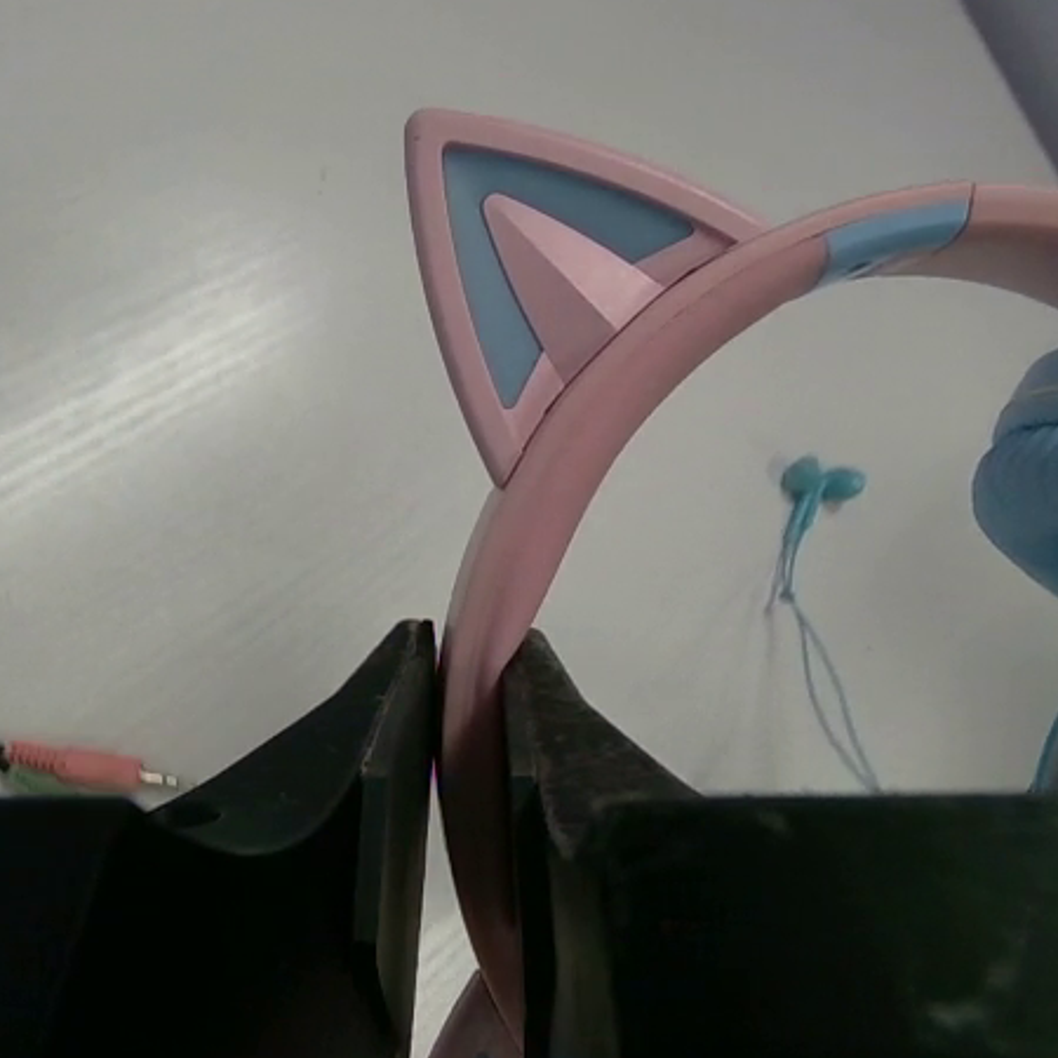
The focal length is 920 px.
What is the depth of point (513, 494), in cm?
12.6
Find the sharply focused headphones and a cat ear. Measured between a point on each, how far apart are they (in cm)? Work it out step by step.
Sharply focused headphones: pixel (584, 276), depth ≈ 12.8 cm
Cat ear: pixel (548, 236), depth ≈ 12.7 cm
Gap in the image plane ≈ 0.7 cm
Depth gap = 12.8 - 12.7 = 0.1 cm
Straight-line distance = sqrt(gap in the image plane^2 + depth gap^2) = sqrt(0.7^2 + 0.1^2) = 0.7 cm
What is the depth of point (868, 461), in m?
0.41
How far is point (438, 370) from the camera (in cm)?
31.1
